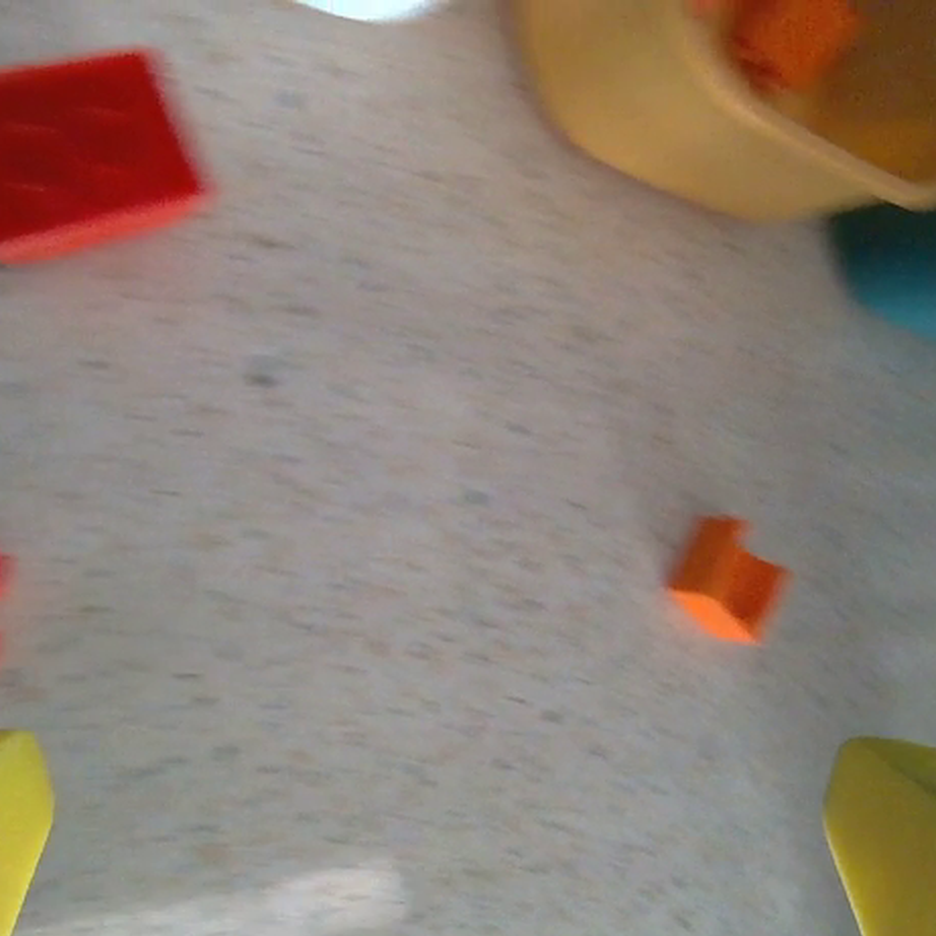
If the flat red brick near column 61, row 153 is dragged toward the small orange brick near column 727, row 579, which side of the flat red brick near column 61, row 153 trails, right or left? left
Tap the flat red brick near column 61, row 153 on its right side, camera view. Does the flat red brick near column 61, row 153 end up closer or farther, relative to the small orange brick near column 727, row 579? farther
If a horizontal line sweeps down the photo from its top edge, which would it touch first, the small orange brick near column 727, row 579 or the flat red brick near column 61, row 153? the flat red brick
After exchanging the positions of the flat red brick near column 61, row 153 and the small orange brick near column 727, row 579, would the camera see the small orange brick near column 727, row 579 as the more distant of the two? no
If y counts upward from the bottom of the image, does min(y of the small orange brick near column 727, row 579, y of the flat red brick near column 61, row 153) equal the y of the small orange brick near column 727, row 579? yes
